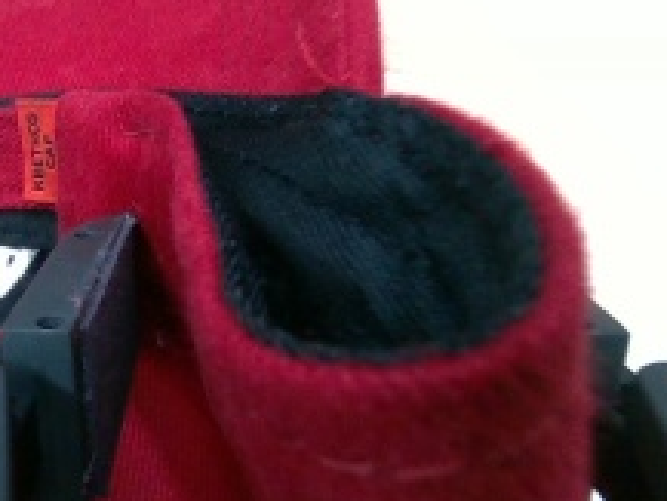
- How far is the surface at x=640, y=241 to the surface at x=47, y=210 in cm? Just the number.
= 10.8
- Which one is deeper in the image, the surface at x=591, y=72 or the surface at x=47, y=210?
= surface at x=591, y=72
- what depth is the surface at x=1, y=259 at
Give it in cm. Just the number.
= 12.0
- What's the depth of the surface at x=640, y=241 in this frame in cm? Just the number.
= 12.5
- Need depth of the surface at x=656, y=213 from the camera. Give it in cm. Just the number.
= 12.8
